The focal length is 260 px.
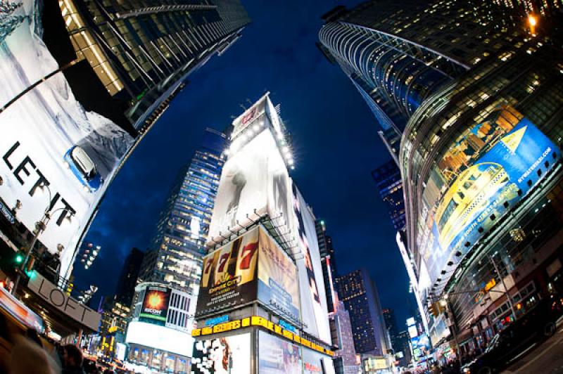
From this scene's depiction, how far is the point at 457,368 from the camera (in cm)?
1912

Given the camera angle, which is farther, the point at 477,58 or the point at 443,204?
the point at 477,58

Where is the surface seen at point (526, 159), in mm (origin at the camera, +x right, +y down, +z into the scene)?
(28288, -3215, 30578)

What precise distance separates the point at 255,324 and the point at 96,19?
150 feet

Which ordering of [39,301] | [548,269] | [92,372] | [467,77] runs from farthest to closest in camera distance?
[467,77] > [548,269] > [39,301] > [92,372]

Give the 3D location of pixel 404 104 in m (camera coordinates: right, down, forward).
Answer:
(32.81, -22.09, 70.62)

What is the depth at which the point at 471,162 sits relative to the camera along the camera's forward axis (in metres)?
35.5

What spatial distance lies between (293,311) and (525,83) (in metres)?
45.2

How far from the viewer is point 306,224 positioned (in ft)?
210

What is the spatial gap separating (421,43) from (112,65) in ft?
210

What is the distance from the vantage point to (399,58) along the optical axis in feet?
245

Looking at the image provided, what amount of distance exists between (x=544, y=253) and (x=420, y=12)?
79210mm

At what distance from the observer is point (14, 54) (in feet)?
63.9

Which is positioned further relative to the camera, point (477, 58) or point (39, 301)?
point (477, 58)

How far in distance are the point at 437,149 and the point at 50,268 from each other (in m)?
49.4

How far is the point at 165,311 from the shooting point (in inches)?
2687

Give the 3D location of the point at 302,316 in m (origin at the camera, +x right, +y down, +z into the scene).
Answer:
(3.08, 18.53, 37.94)

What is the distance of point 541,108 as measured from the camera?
33344mm

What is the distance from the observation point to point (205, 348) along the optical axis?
93.1 ft

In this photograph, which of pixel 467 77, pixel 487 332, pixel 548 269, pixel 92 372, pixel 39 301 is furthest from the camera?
pixel 467 77

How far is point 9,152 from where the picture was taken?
743 inches

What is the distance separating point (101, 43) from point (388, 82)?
6950cm

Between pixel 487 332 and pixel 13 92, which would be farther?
pixel 487 332
